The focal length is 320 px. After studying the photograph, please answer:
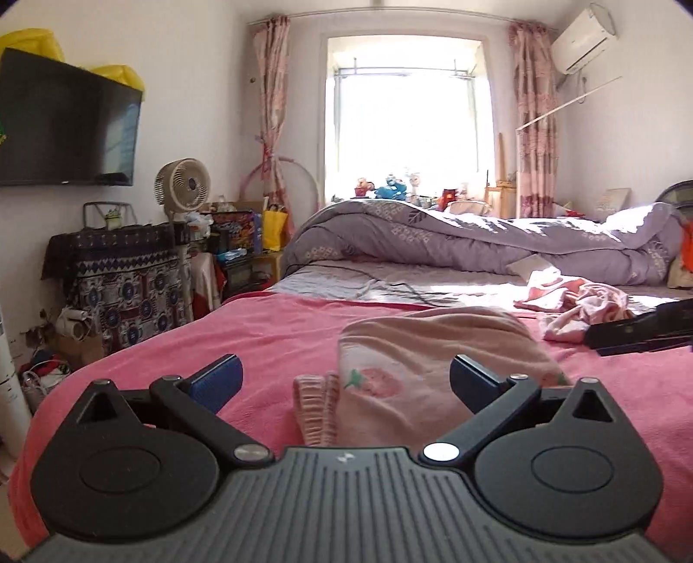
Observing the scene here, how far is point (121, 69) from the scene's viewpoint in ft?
3.289

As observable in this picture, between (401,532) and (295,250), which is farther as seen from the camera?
(295,250)

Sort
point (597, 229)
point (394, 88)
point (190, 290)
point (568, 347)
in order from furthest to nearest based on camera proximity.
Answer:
point (394, 88)
point (190, 290)
point (597, 229)
point (568, 347)

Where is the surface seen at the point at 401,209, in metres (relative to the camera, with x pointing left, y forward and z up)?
(-0.199, 1.181, 0.271)

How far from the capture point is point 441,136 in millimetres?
3013

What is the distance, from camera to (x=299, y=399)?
0.792ft

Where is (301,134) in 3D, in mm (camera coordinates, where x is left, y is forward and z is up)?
(401, 2565, 1267)

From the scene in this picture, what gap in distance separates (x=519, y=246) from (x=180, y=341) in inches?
43.85

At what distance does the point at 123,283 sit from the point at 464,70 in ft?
11.554

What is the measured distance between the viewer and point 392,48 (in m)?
2.561

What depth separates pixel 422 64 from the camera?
9.229ft

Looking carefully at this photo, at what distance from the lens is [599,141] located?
1.757 meters

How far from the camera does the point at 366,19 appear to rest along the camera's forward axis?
226.1cm

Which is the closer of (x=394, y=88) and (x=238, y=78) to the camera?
(x=238, y=78)

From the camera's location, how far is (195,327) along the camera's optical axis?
1.310ft

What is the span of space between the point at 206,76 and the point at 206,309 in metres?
1.716

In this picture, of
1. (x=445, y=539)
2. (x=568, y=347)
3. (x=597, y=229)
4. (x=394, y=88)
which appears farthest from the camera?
(x=394, y=88)

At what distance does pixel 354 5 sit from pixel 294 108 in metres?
1.175

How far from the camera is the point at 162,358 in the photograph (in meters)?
0.294

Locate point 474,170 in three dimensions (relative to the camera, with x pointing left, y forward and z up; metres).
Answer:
(-1.187, 2.752, 1.042)

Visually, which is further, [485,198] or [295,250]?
[485,198]

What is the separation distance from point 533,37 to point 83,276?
358.3cm

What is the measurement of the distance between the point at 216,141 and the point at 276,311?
88.34 inches
